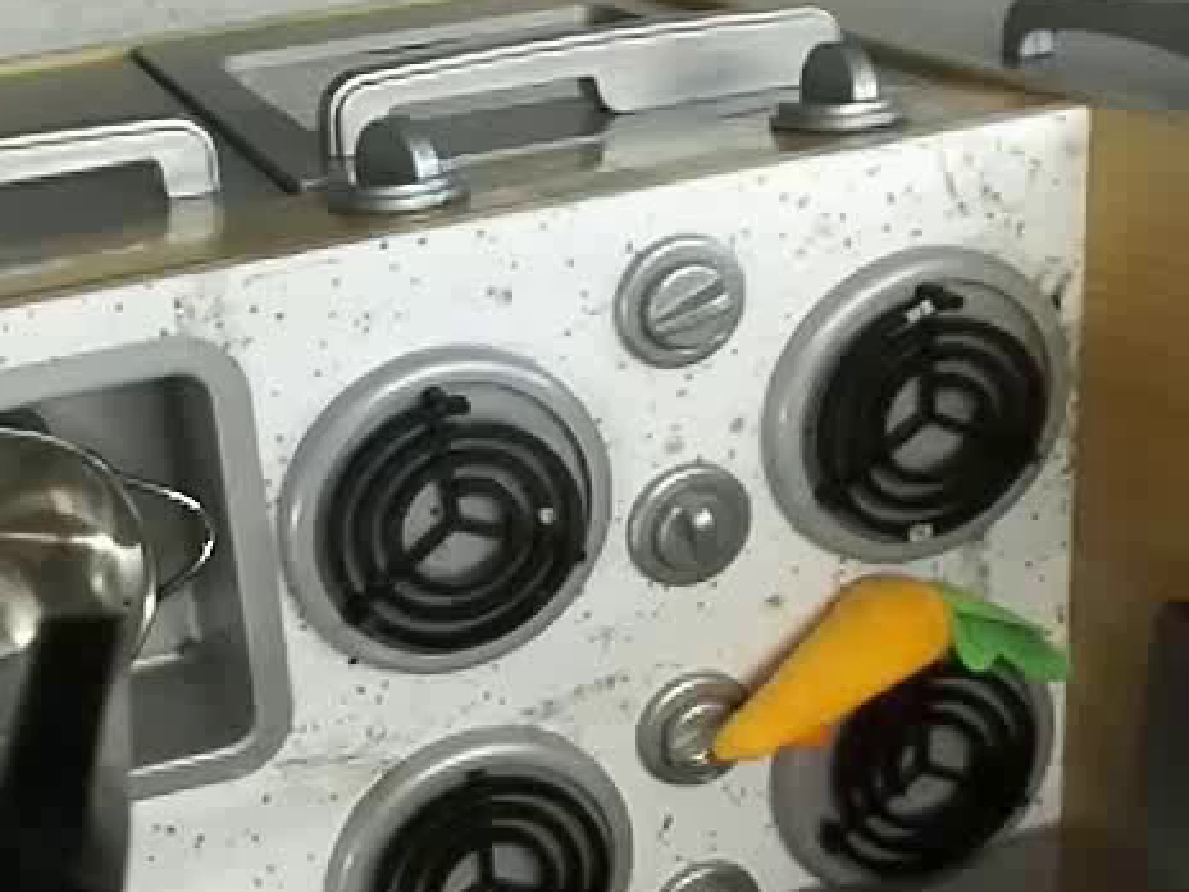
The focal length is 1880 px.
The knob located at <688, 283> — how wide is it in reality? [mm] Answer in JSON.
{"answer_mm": 52}

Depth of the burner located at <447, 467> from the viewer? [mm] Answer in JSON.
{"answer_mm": 750}

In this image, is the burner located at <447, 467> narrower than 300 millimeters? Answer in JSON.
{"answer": true}

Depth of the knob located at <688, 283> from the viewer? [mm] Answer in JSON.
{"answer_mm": 750}

